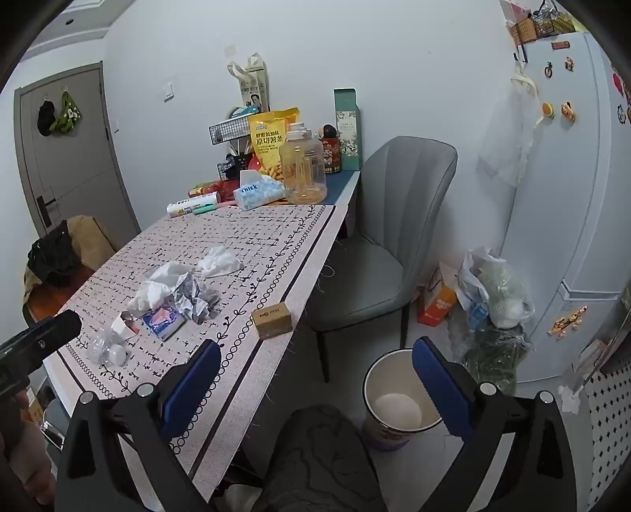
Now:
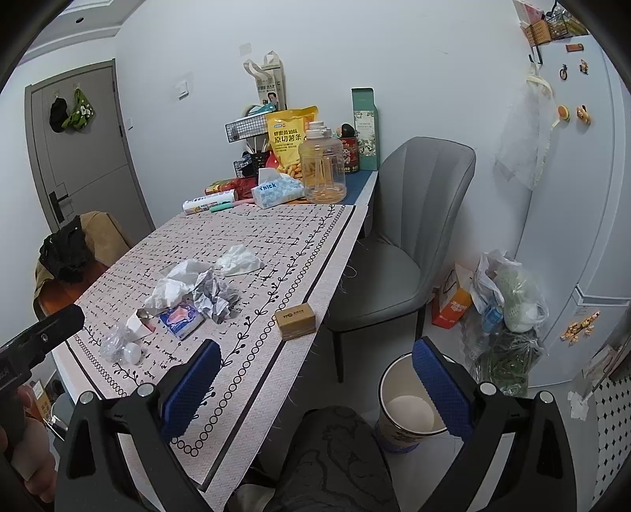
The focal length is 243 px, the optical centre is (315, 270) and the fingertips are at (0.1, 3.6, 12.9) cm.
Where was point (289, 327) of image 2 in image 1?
[266, 326]
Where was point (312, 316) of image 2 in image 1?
[288, 315]
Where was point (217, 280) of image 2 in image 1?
[197, 281]
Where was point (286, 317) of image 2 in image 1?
[262, 316]
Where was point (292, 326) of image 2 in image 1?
[268, 325]
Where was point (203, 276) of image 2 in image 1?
[183, 278]
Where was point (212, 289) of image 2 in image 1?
[192, 290]
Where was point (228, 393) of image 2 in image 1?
[208, 392]
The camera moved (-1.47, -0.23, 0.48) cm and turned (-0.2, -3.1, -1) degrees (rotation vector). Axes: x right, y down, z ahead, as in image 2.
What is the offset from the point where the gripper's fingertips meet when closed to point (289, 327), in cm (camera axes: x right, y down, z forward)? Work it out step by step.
Match in image 1: (266, 326)
Lens distortion: too large to triangulate
Estimated depth: about 28.5 cm
Right of the camera: about -3.2 cm
Down from the camera: about 6.8 cm
From the fingertips = (right, down, depth) - fingertips = (-3.2, 6.8, 28.5) - (0.1, 3.6, 12.9) = (-3.3, 3.2, 15.6) cm
Between the fingers? no
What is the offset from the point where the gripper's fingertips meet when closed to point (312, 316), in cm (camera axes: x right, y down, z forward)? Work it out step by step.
Match in image 1: (288, 315)
Lens distortion: small
Without the rotation = (288, 315) rotated by (0.2, 3.1, 1) degrees = (300, 314)
Disparity in x = 300 - 312 = -12 px
Pixels from centre = 300 - 315 = -15 px
Depth = (focal length * move right - pixels from centre * move ahead) / disparity = (243 * (-1.47) - (-15) * 0.48) / (-12) = (-357.21 - (-7.2)) / (-12) = -350.01 / (-12) = 29.2 cm
Right of the camera: about -0.4 cm
Down from the camera: about 5.7 cm
From the fingertips = (right, down, depth) - fingertips = (-0.4, 5.7, 29.2) - (0.1, 3.6, 12.9) = (-0.5, 2.1, 16.3) cm
Between the fingers? no
